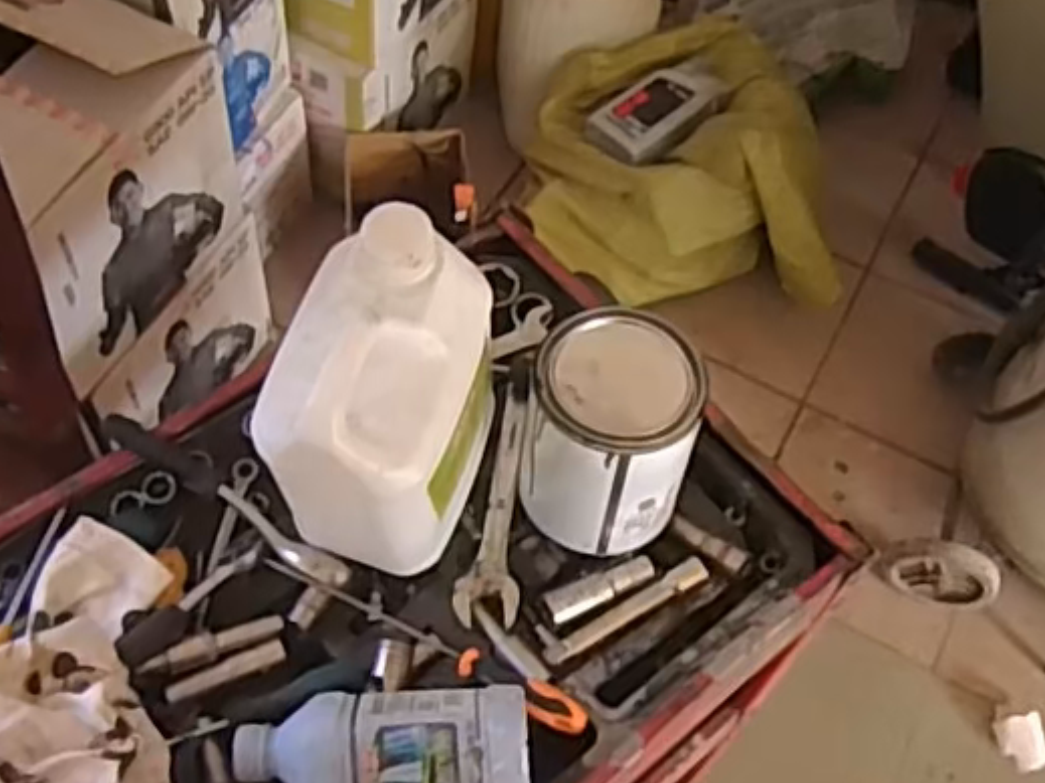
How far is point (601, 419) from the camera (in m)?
0.703
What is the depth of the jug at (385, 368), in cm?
69.2
